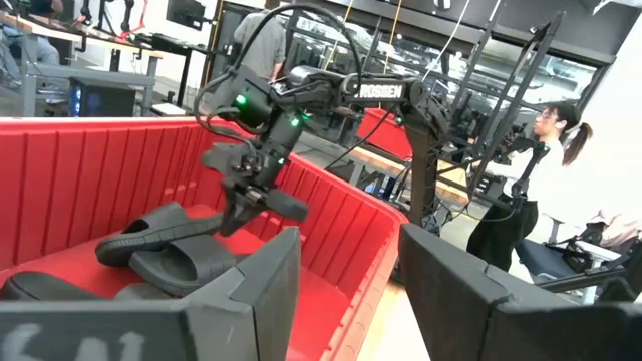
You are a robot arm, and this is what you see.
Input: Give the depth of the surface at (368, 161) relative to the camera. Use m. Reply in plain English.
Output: That's 2.04 m.
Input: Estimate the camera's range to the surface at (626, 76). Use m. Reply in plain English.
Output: Around 3.65 m.
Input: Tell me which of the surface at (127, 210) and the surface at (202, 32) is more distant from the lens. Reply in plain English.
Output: The farther one is the surface at (202, 32).
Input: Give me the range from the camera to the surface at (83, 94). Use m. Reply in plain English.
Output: Its depth is about 2.81 m.
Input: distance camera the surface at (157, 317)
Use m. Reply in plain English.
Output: Its depth is about 0.03 m.
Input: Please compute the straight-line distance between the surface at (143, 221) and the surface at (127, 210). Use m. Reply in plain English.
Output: About 0.11 m apart.
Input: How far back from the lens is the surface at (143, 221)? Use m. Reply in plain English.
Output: 0.46 m.
